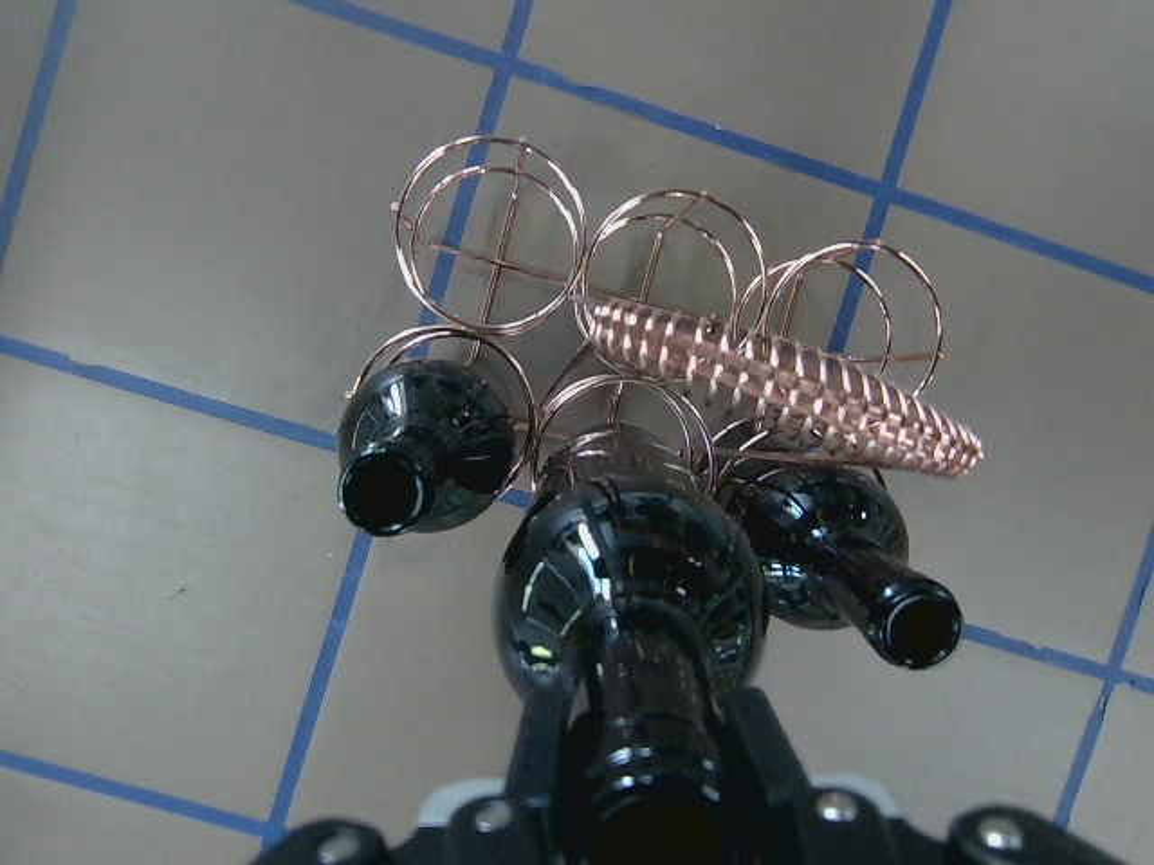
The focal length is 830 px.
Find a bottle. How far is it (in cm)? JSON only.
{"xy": [415, 451], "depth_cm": 25.2}
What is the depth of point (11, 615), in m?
0.489
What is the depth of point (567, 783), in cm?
12.2
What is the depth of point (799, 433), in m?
0.183
